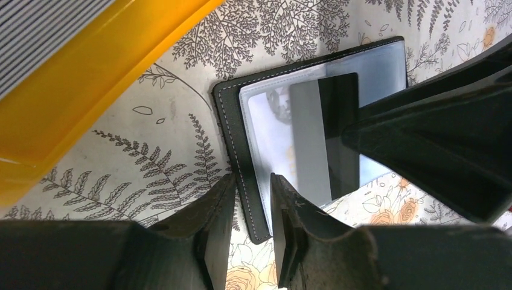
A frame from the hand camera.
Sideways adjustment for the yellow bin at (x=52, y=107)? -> 5.6 centimetres to the left, approximately.
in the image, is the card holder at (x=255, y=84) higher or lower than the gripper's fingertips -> In the image, the card holder at (x=255, y=84) appears higher than the gripper's fingertips.
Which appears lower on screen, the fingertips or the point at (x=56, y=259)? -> The point at (x=56, y=259) is lower in the shot.
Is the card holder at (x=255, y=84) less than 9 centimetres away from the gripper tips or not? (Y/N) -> Y
